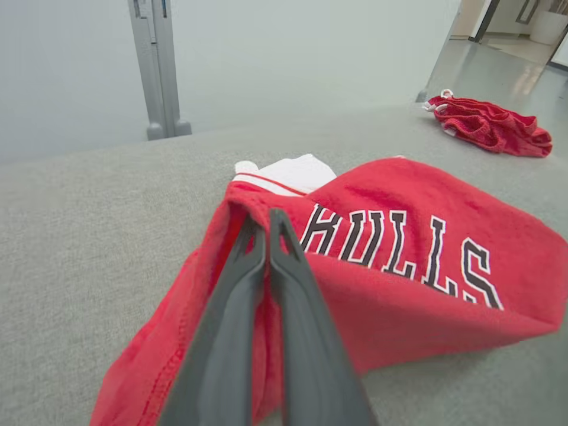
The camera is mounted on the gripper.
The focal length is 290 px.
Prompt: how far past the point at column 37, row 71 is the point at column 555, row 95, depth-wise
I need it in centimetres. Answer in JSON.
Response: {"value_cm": 219.6}

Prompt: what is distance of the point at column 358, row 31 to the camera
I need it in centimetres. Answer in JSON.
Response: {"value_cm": 82.2}

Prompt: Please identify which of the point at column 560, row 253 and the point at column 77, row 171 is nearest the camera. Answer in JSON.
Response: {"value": "point at column 560, row 253"}

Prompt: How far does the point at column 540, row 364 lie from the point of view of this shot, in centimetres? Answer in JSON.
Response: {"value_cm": 23.3}

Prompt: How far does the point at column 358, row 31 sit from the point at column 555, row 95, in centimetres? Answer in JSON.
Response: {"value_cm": 294.8}

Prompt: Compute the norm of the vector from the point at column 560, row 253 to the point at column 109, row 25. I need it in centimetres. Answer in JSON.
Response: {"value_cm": 73.0}

